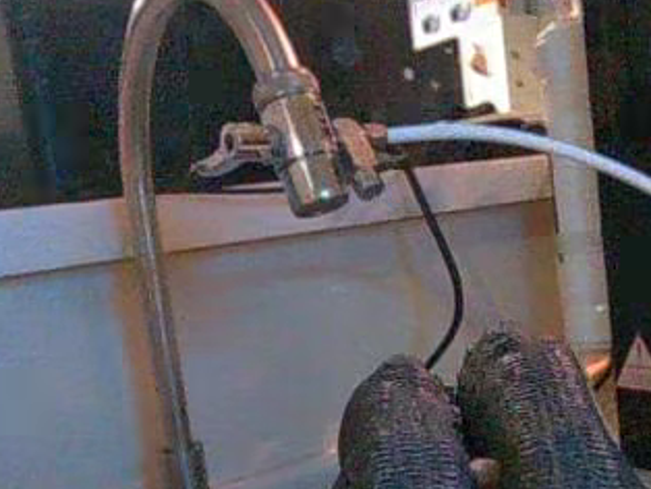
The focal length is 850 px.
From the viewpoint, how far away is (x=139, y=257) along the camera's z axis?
0.472 meters

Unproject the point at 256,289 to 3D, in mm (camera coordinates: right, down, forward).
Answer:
(-45, 31, 560)

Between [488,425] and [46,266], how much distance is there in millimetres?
428

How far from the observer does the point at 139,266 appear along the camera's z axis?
473mm

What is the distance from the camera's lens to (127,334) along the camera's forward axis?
515 millimetres

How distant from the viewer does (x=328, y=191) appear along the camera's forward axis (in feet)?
1.077

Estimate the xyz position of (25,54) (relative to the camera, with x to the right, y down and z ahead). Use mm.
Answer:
(-196, -123, 587)

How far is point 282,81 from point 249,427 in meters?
0.301

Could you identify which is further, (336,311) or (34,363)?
(336,311)

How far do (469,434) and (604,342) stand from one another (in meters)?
0.514

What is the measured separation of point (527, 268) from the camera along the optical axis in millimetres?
683

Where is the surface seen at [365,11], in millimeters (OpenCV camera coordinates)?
(32, -175, 662)

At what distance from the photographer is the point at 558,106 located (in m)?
0.591

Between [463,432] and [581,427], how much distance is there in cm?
1.4

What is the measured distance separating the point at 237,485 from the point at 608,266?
290mm

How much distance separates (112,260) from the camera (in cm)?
49.3

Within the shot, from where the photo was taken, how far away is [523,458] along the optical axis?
0.071m

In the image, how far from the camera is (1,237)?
46.0 cm

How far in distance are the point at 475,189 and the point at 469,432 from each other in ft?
1.832
